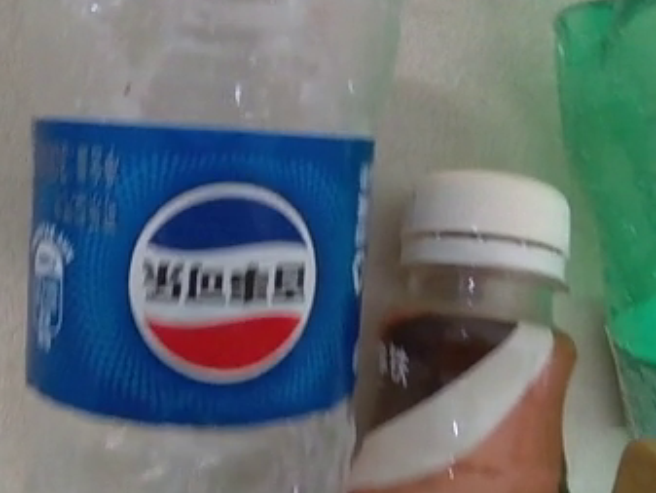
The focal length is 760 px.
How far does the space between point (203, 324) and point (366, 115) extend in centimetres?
4.0

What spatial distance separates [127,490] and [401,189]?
0.292 ft

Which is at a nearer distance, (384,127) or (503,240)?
(503,240)

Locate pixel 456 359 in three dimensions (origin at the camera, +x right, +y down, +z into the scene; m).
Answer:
(0.022, 0.020, 0.136)

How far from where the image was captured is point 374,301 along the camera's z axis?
16.7 cm

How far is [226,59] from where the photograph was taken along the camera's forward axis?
101 millimetres

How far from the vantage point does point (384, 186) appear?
0.168 meters

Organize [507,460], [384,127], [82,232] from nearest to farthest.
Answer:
[82,232]
[507,460]
[384,127]

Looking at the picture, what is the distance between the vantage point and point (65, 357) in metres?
0.107

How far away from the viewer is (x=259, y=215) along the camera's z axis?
103mm

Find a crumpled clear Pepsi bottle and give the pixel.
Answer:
(209, 230)

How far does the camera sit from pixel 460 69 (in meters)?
0.172

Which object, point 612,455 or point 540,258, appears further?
point 612,455

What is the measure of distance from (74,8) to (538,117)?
11.2 cm

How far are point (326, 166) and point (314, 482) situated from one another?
47 mm

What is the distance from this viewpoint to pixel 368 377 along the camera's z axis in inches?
6.33

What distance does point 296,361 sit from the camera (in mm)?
109

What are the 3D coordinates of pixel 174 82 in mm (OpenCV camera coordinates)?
(-21, -22, 99)

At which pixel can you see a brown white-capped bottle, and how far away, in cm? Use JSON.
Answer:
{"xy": [462, 423], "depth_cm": 13.4}
